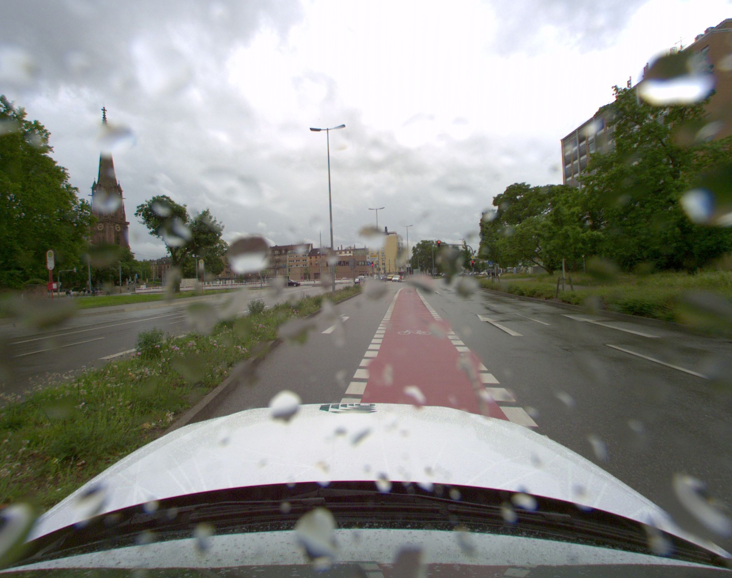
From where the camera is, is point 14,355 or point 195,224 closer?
point 14,355

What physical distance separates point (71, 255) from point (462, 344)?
45.1m

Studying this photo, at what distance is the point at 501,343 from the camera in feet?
25.7

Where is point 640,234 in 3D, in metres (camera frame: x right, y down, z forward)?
(19.42, -3.85, 25.61)

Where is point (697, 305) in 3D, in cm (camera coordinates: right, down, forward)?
(856, 42, 951)

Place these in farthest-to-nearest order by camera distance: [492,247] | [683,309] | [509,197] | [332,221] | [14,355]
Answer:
[509,197], [492,247], [332,221], [683,309], [14,355]

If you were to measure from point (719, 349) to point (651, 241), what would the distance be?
24.3 metres

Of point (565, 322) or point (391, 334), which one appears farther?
point (565, 322)

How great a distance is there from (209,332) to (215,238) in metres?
34.2

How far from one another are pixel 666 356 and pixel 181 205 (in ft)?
134

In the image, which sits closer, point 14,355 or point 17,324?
point 14,355

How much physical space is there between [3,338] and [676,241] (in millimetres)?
36187

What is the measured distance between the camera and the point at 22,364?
270 inches

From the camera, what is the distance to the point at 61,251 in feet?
116

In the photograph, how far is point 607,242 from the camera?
27.6 meters

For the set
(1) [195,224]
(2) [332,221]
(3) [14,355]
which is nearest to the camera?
(3) [14,355]

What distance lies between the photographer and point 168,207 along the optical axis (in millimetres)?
34027

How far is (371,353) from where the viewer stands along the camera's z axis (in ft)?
22.4

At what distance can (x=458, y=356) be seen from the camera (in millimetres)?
6708

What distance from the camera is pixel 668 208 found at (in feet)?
95.5

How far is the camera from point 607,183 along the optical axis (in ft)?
82.4

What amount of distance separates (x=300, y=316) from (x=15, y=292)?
4355cm

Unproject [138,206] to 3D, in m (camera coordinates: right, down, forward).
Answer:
(-24.36, -8.71, 34.28)
